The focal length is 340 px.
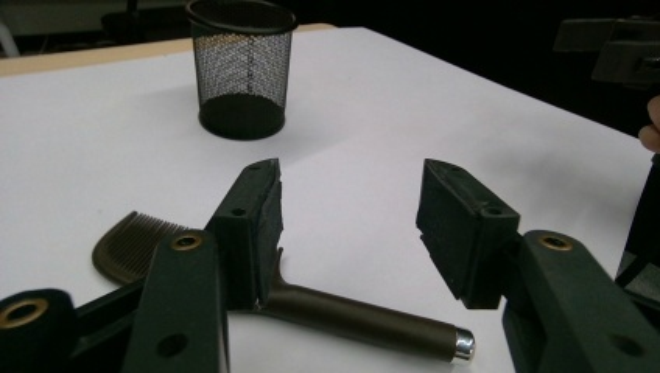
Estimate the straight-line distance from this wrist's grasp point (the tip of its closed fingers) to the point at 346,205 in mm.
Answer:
153

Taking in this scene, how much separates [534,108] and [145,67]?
52.1 cm

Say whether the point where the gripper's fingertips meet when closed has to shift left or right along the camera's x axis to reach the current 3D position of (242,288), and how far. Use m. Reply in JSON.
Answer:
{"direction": "left", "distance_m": 0.032}

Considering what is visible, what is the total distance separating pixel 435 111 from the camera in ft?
1.39

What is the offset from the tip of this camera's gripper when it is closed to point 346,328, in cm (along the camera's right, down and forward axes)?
(-0.1, 7.2, 6.4)

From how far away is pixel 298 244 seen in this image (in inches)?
8.98

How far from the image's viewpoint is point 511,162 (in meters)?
0.36

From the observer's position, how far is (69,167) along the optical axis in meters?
0.25

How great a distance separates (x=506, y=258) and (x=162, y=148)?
10.91 inches

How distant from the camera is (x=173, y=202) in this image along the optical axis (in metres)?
0.24

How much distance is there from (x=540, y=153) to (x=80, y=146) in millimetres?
455

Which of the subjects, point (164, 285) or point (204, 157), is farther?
point (204, 157)

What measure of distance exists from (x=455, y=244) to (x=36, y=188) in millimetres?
271

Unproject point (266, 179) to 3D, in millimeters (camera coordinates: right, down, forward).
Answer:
(-18, -2, 97)

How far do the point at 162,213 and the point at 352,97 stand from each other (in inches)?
10.37

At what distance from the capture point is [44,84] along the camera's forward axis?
1.072ft

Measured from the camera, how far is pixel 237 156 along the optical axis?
28.9 centimetres

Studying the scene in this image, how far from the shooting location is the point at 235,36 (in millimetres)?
247

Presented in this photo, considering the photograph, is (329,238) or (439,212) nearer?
(439,212)

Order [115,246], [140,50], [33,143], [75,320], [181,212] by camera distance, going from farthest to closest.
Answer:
[140,50] → [33,143] → [181,212] → [115,246] → [75,320]

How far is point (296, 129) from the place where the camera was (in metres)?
0.34

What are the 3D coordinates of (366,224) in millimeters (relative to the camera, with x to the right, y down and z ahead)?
(27, 28, 253)

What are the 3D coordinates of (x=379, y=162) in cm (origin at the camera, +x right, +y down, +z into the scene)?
(4.6, -2.3, 31.7)

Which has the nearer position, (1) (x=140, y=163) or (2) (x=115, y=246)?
(2) (x=115, y=246)

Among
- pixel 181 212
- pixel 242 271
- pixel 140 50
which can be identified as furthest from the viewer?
pixel 140 50

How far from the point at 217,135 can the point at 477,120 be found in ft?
1.02

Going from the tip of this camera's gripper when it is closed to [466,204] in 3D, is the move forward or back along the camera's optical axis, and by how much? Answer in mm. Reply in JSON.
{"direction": "back", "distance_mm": 30}
